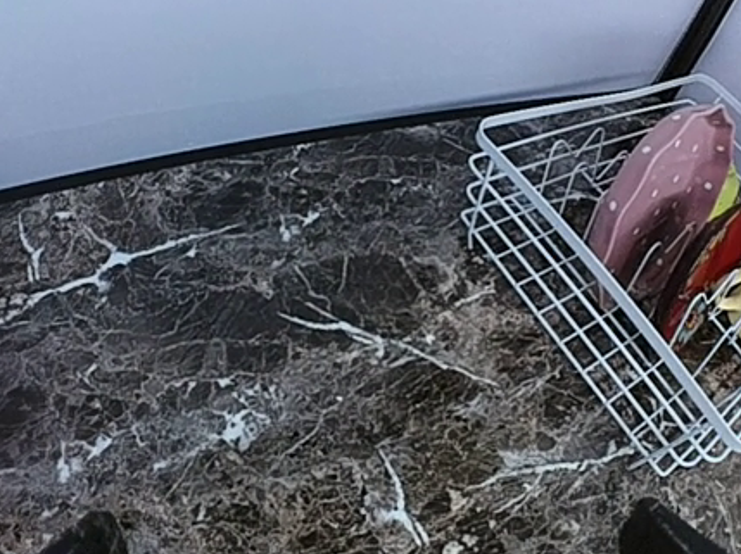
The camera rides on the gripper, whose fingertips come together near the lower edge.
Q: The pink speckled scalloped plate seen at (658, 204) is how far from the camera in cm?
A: 44.1 centimeters
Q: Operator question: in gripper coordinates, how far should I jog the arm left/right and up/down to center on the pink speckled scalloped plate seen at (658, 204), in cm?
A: right by 23.6 centimeters, down by 7.0 centimeters
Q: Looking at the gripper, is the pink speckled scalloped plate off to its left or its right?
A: right
